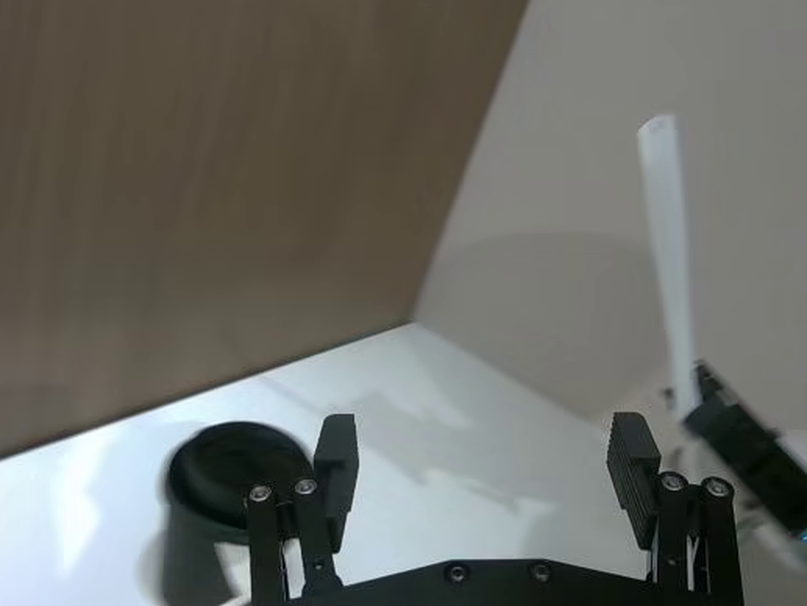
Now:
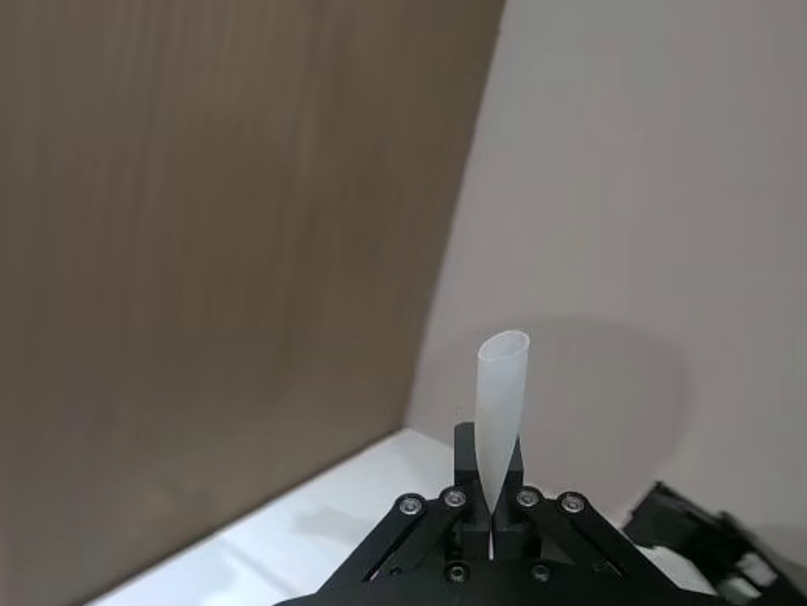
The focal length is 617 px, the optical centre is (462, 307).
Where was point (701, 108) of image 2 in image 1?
[734, 43]
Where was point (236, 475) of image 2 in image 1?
[261, 332]
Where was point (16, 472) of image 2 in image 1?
[86, 283]
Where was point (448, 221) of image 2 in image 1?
[477, 128]
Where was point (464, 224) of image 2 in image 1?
[491, 133]
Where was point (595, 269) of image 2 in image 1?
[610, 189]
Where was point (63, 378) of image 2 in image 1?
[131, 206]
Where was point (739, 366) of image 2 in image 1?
[730, 294]
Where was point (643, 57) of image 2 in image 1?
out of view
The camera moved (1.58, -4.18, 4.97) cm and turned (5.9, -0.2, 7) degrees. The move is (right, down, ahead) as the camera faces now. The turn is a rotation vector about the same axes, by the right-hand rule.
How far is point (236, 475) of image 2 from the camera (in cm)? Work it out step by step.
In image 1: (261, 332)
Lens distortion: small
Corrected for the turn = (261, 332) rotated by (-5.9, 0.2, -7) degrees = (270, 420)
Disparity in y = 420 - 475 = -55 px
Pixels from centre = 420 - 307 = 113 px
Depth = (focal length * move down - pixels from centre * move ahead) / disparity = (617 * (-4.18) - 113 * 4.97) / (-55) = (-2579.06 - 561.61) / (-55) = -3140.67 / (-55) = 57.1 cm
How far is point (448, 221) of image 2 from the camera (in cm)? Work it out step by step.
In image 1: (477, 128)
Lens distortion: small
Corrected for the turn = (477, 128) rotated by (-5.9, 0.2, -7) degrees = (461, 194)
Disparity in y = 194 - 221 = -27 px
Pixels from centre = 194 - 307 = -113 px
Depth = (focal length * move down - pixels from centre * move ahead) / disparity = (617 * (-4.18) - (-113) * 4.97) / (-27) = (-2579.06 - (-561.61)) / (-27) = -2017.45 / (-27) = 74.7 cm
